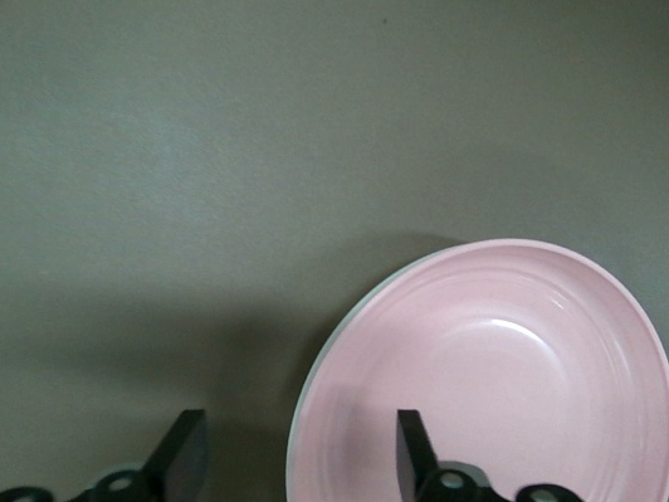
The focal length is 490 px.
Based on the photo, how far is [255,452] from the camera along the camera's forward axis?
0.225 m

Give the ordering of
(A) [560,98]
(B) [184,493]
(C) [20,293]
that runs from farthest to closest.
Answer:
(A) [560,98] > (C) [20,293] > (B) [184,493]

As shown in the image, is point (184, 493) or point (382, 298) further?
point (382, 298)

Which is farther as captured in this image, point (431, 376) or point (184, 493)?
point (431, 376)

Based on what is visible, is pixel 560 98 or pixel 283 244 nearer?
pixel 283 244

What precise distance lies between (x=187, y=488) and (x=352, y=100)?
17.6 cm

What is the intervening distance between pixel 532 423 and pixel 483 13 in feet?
0.692

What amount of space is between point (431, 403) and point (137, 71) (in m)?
0.203

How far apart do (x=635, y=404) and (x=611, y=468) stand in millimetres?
35

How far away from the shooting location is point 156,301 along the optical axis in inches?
8.42

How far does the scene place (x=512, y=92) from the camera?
0.253 metres

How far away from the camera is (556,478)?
0.822 feet

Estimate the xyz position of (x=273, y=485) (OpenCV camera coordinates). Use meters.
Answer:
(-0.029, 0.109, 0.227)

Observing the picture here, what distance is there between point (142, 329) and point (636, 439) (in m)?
0.250

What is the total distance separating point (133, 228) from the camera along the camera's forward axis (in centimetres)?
21.1

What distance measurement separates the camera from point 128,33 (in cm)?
20.9

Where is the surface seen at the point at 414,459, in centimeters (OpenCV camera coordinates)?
(2.1, 5.5, 12.7)

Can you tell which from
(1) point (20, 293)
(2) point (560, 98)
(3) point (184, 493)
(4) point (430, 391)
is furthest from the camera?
(2) point (560, 98)

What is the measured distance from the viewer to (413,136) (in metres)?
0.241

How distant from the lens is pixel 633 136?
27.1 cm

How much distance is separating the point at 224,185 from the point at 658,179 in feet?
0.787

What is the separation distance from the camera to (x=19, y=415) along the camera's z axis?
0.201m

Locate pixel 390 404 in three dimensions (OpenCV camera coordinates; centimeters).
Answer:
(2.6, 7.1, 22.7)
